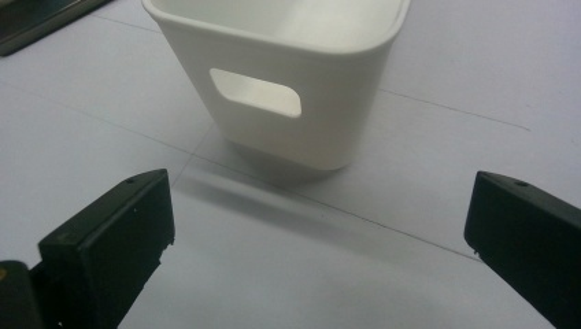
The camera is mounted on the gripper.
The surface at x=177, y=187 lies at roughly 18 centimetres from the camera.
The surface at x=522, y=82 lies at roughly 20 centimetres from the camera.
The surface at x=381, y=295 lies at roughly 15 centimetres from the camera.
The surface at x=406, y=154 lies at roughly 18 centimetres from the camera.
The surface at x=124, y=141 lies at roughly 20 centimetres from the camera.
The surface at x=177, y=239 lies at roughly 17 centimetres from the camera.
